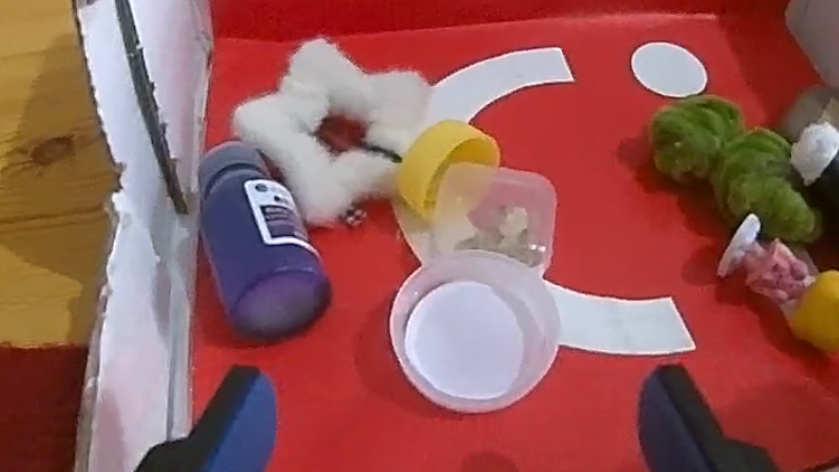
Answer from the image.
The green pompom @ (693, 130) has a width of 2.5 centimetres.
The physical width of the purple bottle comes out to 2.6 centimetres.
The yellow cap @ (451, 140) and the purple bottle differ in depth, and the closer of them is the purple bottle.
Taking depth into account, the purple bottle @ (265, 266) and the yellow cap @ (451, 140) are 6.4 centimetres apart.
